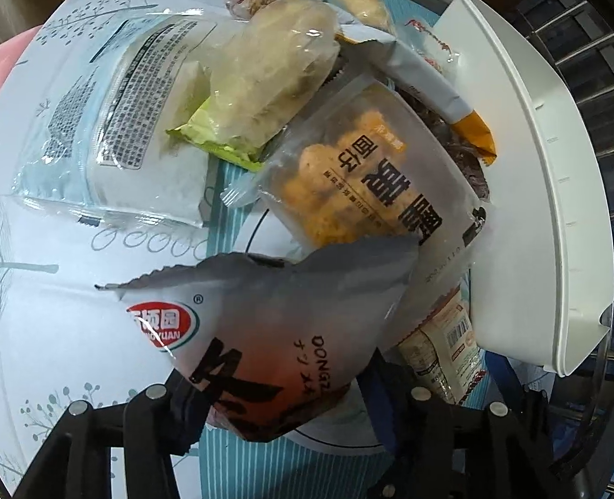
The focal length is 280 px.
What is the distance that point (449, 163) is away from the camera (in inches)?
4.73

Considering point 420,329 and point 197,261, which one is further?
point 420,329

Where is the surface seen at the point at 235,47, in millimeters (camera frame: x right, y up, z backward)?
(-28, 86, -93)

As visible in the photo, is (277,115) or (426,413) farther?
(277,115)

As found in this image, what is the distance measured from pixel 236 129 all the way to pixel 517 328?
0.634 feet

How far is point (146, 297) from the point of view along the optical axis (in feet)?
0.212

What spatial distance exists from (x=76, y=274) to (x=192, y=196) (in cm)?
8.0

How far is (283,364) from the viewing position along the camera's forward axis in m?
0.077

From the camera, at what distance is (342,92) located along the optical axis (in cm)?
11.9

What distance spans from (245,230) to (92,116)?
10.1 centimetres

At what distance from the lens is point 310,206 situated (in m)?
0.117

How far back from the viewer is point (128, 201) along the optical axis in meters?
0.107

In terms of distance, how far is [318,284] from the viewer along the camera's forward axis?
76mm

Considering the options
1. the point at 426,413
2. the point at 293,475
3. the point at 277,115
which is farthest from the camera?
the point at 293,475

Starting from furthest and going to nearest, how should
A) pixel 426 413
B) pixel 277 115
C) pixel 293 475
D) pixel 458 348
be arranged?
pixel 458 348 → pixel 293 475 → pixel 277 115 → pixel 426 413

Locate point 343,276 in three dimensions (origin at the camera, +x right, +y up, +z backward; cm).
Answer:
(1.0, -0.7, -7.8)

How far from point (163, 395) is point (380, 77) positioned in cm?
16.2

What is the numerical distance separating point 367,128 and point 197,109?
7.8 centimetres

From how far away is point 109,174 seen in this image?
0.099 meters

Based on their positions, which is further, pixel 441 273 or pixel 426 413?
pixel 441 273

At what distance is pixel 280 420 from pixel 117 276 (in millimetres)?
107

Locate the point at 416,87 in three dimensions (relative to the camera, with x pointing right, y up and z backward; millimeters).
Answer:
(58, 85, -120)

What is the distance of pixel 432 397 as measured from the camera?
0.072 m
